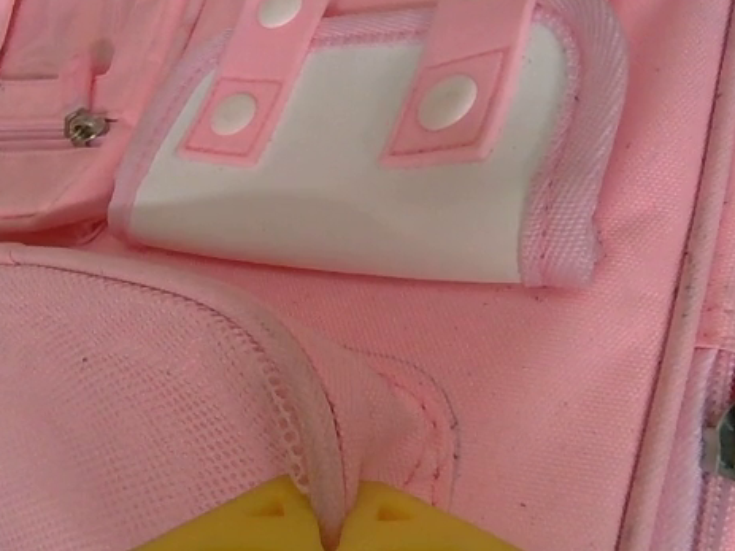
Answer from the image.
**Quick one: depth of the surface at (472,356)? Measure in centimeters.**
13.1 centimeters.

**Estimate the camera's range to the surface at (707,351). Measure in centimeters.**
12.9 centimeters.

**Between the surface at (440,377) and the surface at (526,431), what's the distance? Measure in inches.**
0.8 inches.

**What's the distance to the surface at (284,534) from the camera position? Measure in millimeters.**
73 millimeters.

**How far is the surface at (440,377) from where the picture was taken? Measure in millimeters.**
130 millimeters.

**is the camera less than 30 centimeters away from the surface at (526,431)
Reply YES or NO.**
YES.

